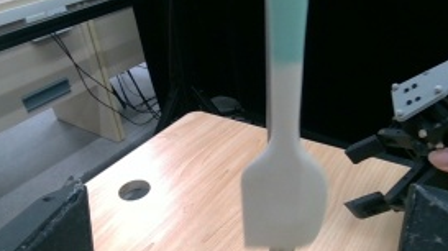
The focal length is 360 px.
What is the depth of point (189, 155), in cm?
60.2
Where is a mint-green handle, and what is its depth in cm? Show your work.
Location: (288, 22)
Edge pixels: (268, 22), (306, 22)
Apparent size = 306 - 268 = 38 px
Actual size ~ 1.2 cm
Distance = focal length * actual size / apparent size = 360 * 1.2 / 38 = 11.4 cm
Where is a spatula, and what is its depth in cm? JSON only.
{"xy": [283, 181], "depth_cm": 15.9}
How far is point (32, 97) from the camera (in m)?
1.40
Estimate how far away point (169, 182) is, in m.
0.55
